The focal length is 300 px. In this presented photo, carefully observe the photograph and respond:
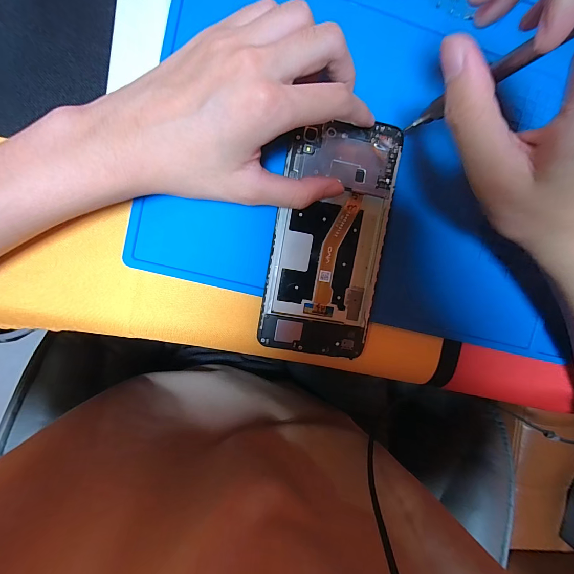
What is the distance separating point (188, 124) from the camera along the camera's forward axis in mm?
144

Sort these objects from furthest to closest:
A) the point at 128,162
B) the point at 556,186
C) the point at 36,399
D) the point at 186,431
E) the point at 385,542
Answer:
the point at 36,399 > the point at 186,431 > the point at 385,542 > the point at 128,162 > the point at 556,186

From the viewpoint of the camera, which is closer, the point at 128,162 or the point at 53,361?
the point at 128,162

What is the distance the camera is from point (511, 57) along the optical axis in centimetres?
12.1

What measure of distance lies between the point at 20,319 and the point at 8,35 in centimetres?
16.1

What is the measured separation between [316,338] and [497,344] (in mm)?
138

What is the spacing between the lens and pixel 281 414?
1.185ft

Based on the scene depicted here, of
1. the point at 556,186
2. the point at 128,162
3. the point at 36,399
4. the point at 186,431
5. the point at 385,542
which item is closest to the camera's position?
the point at 556,186

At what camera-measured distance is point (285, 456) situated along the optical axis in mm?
308

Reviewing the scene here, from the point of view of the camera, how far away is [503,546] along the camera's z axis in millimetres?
405

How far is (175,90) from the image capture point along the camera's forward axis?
5.70 inches

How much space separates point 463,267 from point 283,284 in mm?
126

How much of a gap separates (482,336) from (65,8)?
330mm

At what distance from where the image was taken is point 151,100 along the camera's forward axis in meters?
0.146

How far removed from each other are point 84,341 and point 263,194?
35.2 cm

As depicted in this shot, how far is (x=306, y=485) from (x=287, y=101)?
30.7 cm

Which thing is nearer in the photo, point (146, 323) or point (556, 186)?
point (556, 186)

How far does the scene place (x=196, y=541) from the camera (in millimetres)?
180

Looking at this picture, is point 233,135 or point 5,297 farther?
point 5,297

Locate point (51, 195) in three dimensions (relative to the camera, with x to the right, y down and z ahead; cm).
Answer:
(-11.1, -4.3, 14.4)

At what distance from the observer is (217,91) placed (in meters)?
0.137

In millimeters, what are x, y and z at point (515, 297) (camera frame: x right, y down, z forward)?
(164, 7, 217)

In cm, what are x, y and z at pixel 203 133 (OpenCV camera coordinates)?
(-4.0, -7.3, 14.5)
